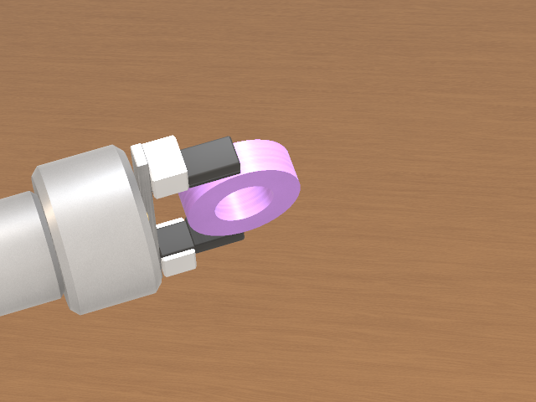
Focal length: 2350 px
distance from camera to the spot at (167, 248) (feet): 4.1
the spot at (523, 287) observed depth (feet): 10.0
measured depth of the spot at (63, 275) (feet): 3.9
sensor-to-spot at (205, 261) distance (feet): 10.6
